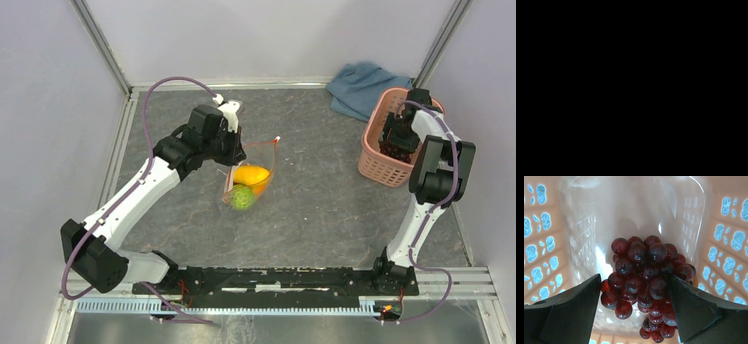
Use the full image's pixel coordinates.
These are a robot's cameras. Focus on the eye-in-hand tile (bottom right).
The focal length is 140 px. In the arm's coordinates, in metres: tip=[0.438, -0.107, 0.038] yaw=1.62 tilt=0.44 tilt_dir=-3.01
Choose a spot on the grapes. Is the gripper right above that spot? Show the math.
Grapes: pixel (644, 277)
Going straight down, the gripper lands at: (634, 276)
Error right in the image ≈ 0.011 m
Error up in the image ≈ 0.012 m
Image right, in the arm's axes = (cos(yaw), sin(yaw)) = (cos(1.62), sin(1.62)) = (-0.049, 0.999)
Image up, in the arm's axes = (-sin(yaw), cos(yaw)) = (-0.999, -0.049)
Move = error right × image right + error up × image up = 0.011 × (-0.049, 0.999) + 0.012 × (-0.999, -0.049) = (-0.013, 0.010) m
New position = tip + move = (0.438, -0.107) + (-0.013, 0.010) = (0.425, -0.097) m
Distance to move = √((-0.013)² + 0.010²) = 0.016 m
Lined up (within 0.02 m)? 0.016 < 0.02, so yes
